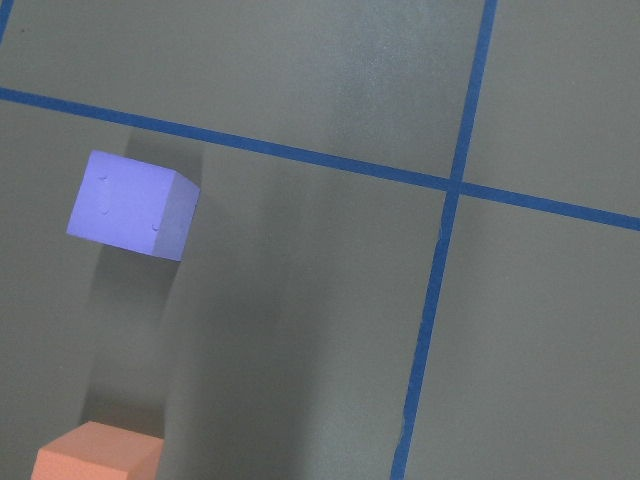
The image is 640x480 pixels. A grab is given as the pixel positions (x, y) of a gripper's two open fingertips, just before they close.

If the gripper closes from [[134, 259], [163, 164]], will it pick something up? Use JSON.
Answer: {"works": true}

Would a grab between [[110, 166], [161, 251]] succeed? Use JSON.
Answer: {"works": false, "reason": "too_narrow"}

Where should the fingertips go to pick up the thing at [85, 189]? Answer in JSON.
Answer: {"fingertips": [[119, 257], [151, 160]]}

